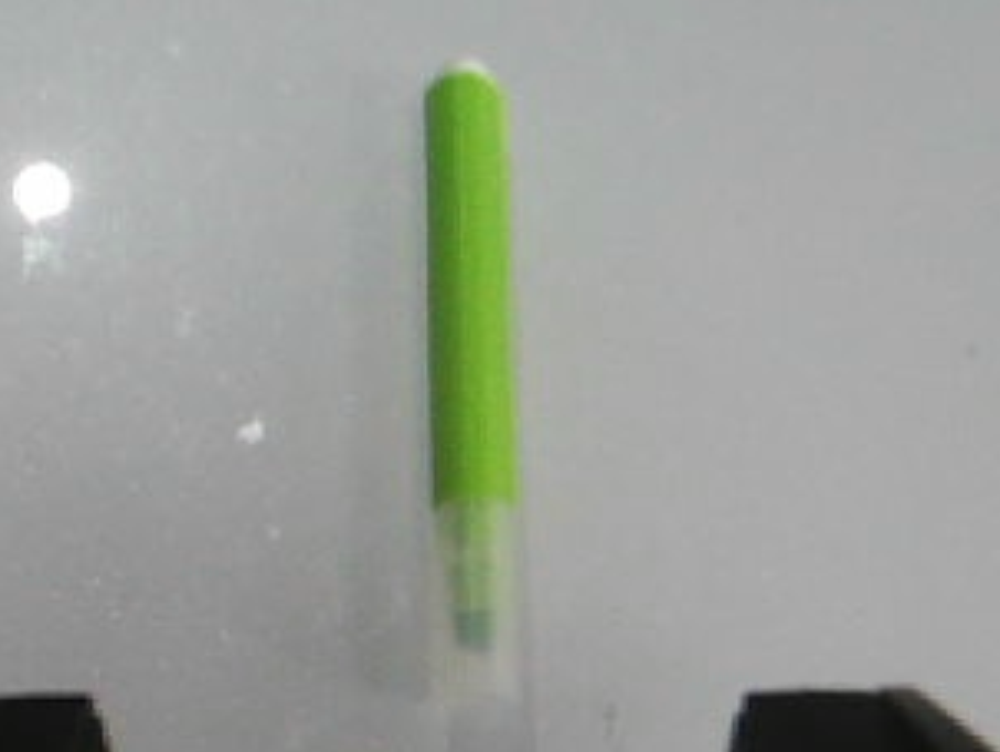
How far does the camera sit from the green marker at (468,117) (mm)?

~326 mm

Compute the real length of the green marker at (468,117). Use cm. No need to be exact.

~13 cm

